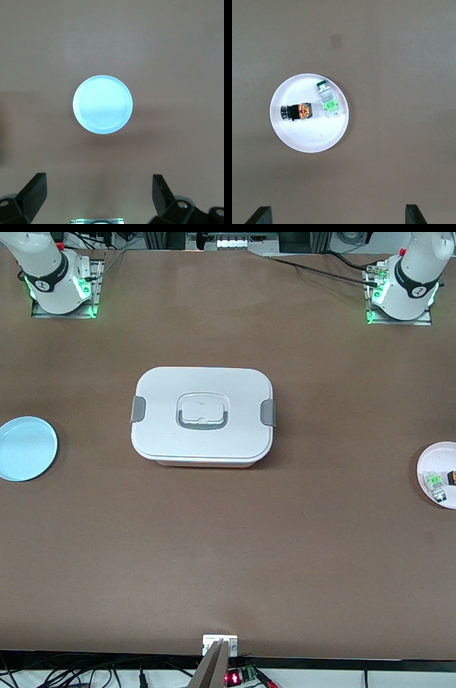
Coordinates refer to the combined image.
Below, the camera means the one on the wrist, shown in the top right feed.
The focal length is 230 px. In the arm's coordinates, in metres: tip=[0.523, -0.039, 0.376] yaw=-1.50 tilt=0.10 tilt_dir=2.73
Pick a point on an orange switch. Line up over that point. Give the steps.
Orange switch: at (298, 111)
Where the gripper would land: (357, 123)
Offset right in the image: about -0.132 m
Offset up in the image: about 0.035 m
Image right, in the arm's axes = (cos(yaw), sin(yaw)) = (cos(-1.50), sin(-1.50)) = (0.071, -0.997)
Image up, in the arm's axes = (-sin(yaw), cos(yaw)) = (0.997, 0.071)
Move = offset right * image right + offset up * image up = -0.132 * (0.071, -0.997) + 0.035 * (0.997, 0.071) = (0.026, 0.134) m
Target = tip + move = (0.523, -0.039) + (0.026, 0.134) = (0.549, 0.095) m
Distance to move = sqrt(0.026^2 + 0.134^2) = 0.136 m
Already lined up (within 0.02 m)? 0.136 >= 0.02, so no
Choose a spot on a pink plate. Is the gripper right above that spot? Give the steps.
Pink plate: at (309, 143)
Where the gripper would land: (357, 123)
Offset right in the image: about -0.119 m
Offset up in the image: about -0.047 m
Image right, in the arm's axes = (cos(yaw), sin(yaw)) = (cos(-1.50), sin(-1.50)) = (0.071, -0.997)
Image up, in the arm's axes = (-sin(yaw), cos(yaw)) = (0.997, 0.071)
Move = offset right * image right + offset up * image up = -0.119 * (0.071, -0.997) + (-0.047) * (0.997, 0.071) = (-0.055, 0.115) m
Target = tip + move = (0.523, -0.039) + (-0.055, 0.115) = (0.468, 0.076) m
Distance to move = sqrt((-0.055)^2 + 0.115^2) = 0.127 m
Lined up (within 0.02 m)? 0.127 >= 0.02, so no
